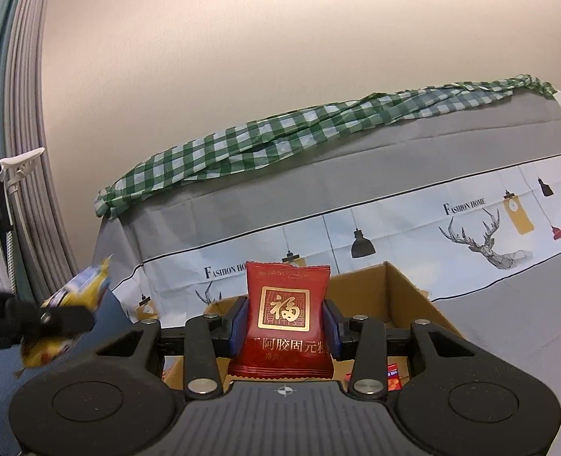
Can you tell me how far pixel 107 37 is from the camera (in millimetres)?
777

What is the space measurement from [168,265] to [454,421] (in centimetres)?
72.3

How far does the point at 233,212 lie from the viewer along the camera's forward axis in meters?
0.691

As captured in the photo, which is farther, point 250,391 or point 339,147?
point 339,147

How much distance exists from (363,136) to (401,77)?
0.321 metres

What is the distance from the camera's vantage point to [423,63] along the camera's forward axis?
73.4cm

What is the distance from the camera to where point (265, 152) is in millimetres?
676

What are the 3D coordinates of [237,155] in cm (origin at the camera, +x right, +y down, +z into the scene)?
(-10.7, -18.0, 68.0)

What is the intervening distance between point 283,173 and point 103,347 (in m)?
0.639

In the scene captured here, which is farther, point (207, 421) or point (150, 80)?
point (150, 80)

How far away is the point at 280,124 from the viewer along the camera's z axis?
0.699 meters

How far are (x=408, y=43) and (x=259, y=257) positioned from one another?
33.65 inches

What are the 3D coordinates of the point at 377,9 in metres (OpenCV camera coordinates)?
(0.336, -0.775, 0.725)

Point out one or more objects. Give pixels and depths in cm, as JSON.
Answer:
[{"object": "red square pouch", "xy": [287, 310], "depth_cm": 13.3}]

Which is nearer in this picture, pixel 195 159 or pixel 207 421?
pixel 207 421

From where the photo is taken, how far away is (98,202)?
0.672 m

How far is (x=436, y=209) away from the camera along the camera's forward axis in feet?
2.025

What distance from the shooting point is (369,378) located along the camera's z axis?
5.9cm
